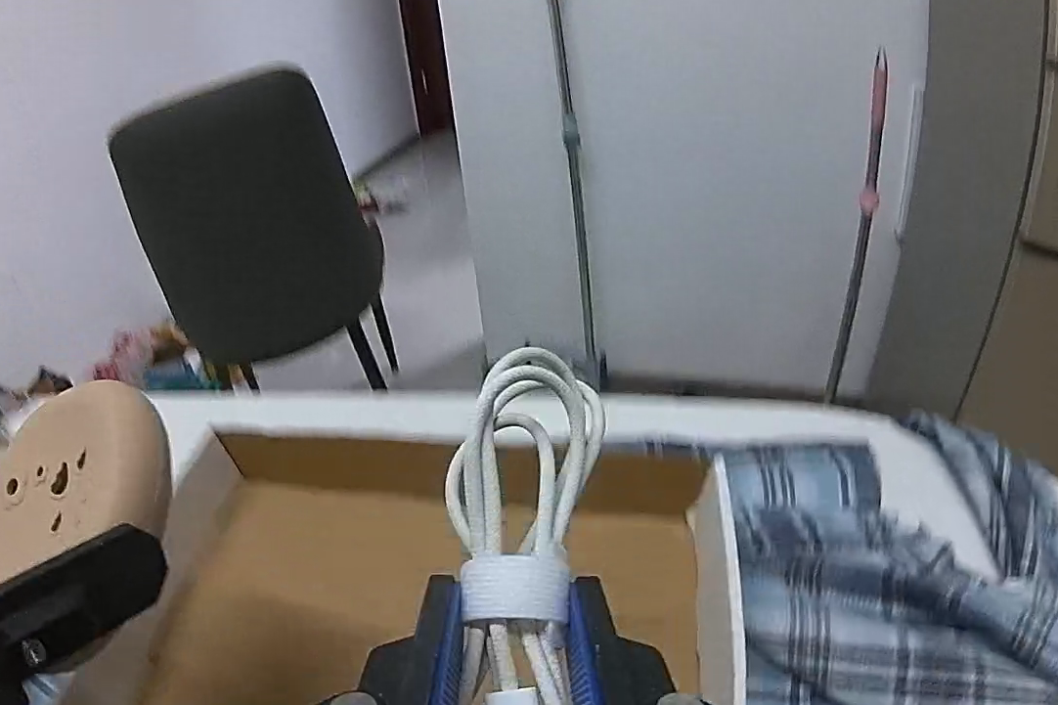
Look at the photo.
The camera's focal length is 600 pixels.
which one closer to camera, the blue-and-white plaid cloth or the white strap? Answer: the white strap
Please, the length of the white strap? Answer: 2.0 centimeters
